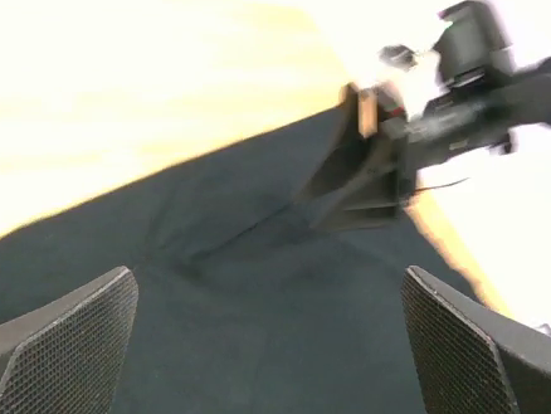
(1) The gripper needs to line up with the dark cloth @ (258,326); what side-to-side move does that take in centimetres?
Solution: 2.1 cm to the left.
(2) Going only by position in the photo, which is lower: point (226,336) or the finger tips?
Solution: Point (226,336).
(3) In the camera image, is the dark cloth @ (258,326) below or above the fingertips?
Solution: Below.
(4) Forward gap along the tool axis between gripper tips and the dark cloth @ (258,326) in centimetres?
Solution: 13.4 cm.
